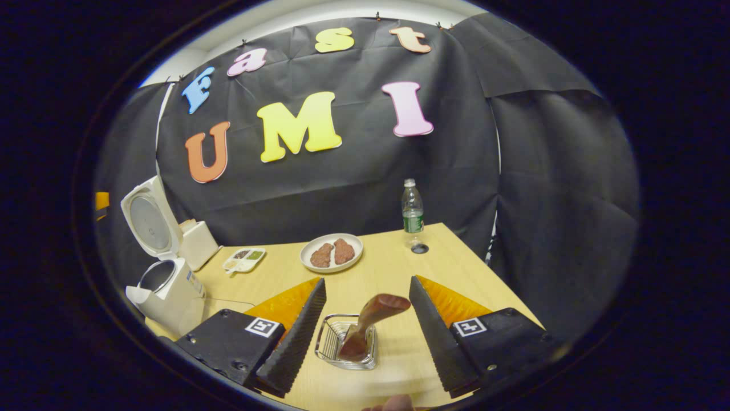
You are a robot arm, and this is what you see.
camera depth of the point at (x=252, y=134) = 25.3 in
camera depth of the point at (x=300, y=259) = 20.3 in
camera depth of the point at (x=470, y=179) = 30.3 in
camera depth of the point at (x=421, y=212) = 20.4 in
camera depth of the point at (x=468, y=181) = 30.4 in
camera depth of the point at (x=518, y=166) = 24.0 in
